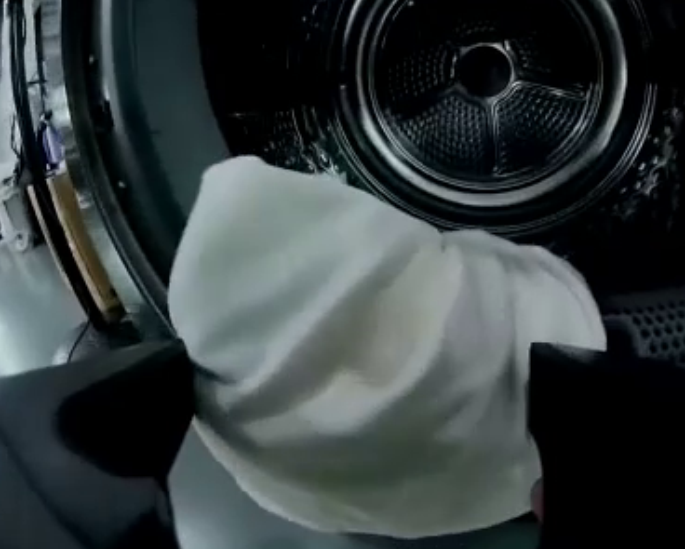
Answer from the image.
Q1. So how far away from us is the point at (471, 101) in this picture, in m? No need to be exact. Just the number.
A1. 0.39

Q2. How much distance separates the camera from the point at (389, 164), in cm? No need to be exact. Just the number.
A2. 49

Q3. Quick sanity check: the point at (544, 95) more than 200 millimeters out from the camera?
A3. Yes

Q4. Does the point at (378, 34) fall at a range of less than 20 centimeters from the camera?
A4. No

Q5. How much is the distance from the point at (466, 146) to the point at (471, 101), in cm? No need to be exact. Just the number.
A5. 8

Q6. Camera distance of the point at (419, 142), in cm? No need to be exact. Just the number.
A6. 46

